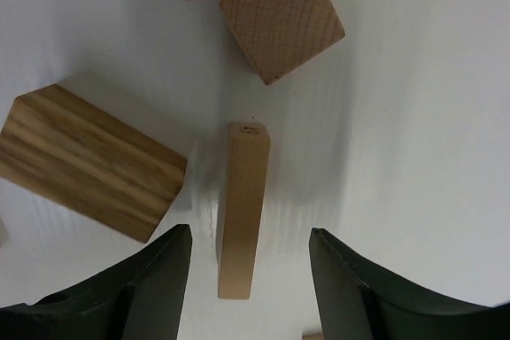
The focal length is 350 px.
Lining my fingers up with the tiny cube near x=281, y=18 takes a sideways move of 0.4 inches right.
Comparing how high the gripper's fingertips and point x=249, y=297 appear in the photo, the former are higher.
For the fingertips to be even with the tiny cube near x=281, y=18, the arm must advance 1.0 inches.
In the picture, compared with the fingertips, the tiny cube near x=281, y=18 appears higher.
